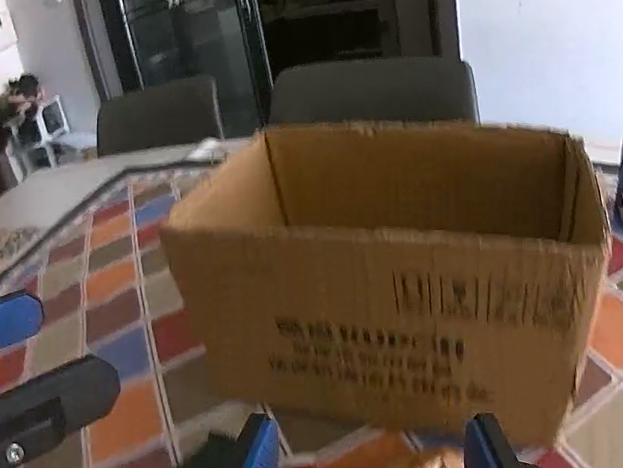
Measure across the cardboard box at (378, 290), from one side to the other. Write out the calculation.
Real size ≈ 20.5 cm
Opposite edges: (363, 425), (397, 120)
Size in the image = √((397 − 363)² + (425 − 120)²) = 307 px
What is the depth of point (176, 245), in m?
0.24
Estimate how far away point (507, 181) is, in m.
0.31
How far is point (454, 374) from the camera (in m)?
0.24
